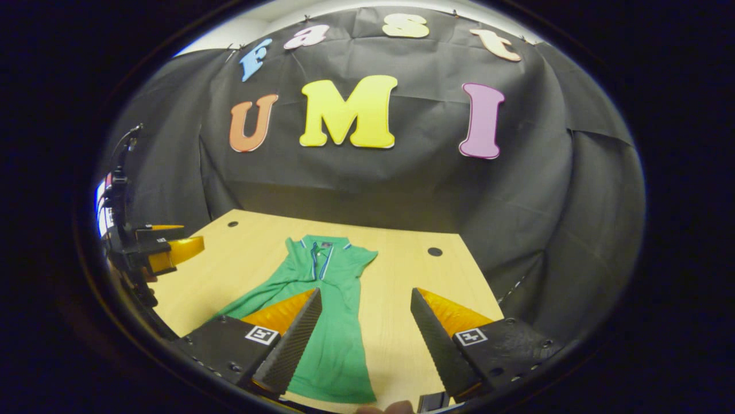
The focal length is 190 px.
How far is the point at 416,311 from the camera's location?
124 mm

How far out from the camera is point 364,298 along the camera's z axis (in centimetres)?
39.1

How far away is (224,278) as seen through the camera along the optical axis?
0.36m

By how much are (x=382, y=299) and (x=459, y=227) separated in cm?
47.8

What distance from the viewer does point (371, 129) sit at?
0.55 meters

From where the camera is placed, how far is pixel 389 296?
0.40m

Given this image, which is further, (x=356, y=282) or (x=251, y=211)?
(x=251, y=211)

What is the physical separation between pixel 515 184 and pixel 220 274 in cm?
104.5

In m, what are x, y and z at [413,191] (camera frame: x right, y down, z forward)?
(0.155, -0.082, 0.620)

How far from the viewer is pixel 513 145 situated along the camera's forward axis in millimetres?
469

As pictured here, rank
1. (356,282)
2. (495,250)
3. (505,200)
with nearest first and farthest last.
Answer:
1. (356,282)
2. (505,200)
3. (495,250)

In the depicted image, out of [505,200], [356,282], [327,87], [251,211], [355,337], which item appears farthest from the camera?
[251,211]

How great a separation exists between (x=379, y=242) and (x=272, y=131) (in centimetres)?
64.3

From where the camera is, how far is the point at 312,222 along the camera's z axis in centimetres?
73.7

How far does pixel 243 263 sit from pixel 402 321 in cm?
47.0

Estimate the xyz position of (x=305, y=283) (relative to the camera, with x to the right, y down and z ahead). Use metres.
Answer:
(-0.156, 0.202, 0.407)

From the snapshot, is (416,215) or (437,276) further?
(416,215)

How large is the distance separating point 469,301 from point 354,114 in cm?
72.2

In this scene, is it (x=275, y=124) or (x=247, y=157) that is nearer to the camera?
(x=275, y=124)

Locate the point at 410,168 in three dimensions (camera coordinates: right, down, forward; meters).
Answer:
(0.138, -0.161, 0.579)

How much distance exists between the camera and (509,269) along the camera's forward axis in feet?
1.95

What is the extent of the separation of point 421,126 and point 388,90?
0.608 feet

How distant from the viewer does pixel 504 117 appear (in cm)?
43.3
